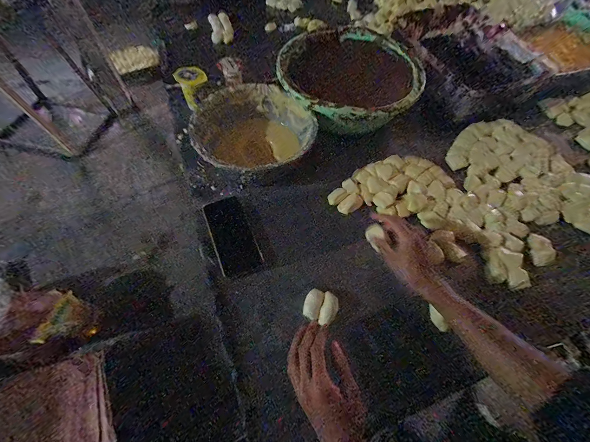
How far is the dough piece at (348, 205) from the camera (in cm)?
59.4
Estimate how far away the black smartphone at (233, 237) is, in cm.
55.7
